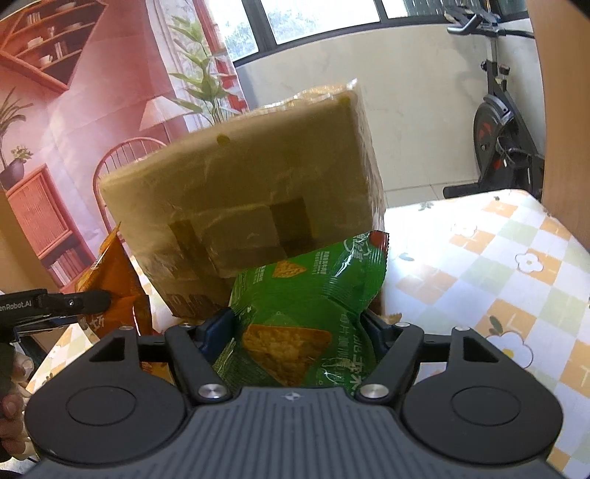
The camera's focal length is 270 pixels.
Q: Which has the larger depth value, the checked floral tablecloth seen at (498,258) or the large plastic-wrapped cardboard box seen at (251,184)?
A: the checked floral tablecloth
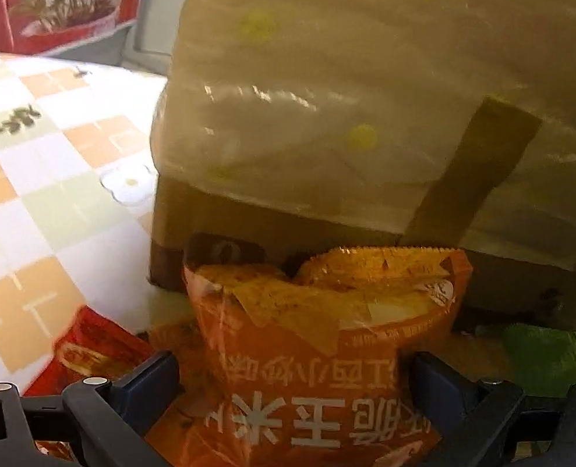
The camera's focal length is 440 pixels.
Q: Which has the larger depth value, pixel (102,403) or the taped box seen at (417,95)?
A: the taped box seen at (417,95)
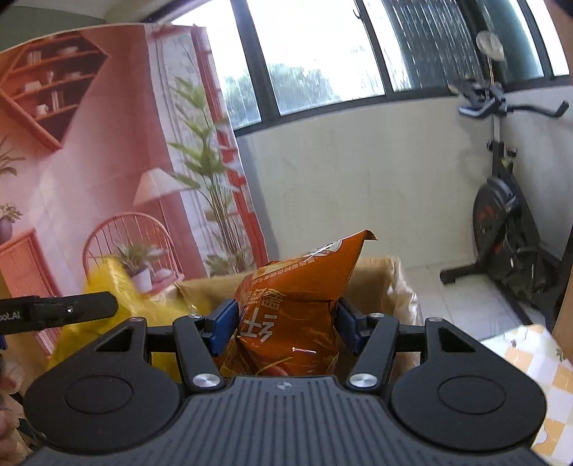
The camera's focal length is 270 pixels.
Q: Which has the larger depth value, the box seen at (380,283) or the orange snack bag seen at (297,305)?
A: the box
